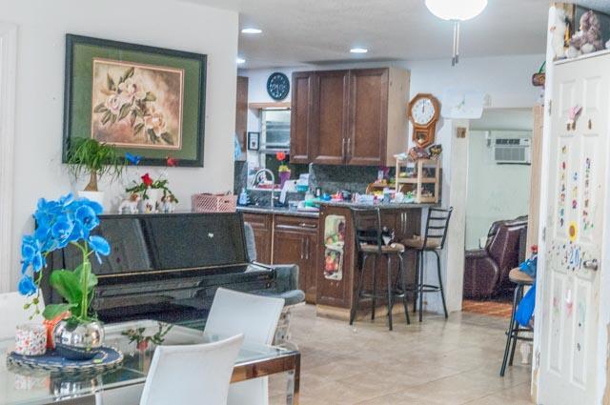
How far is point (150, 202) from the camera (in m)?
5.391
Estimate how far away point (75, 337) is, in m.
3.051
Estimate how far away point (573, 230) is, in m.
4.773
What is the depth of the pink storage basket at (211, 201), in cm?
575.4
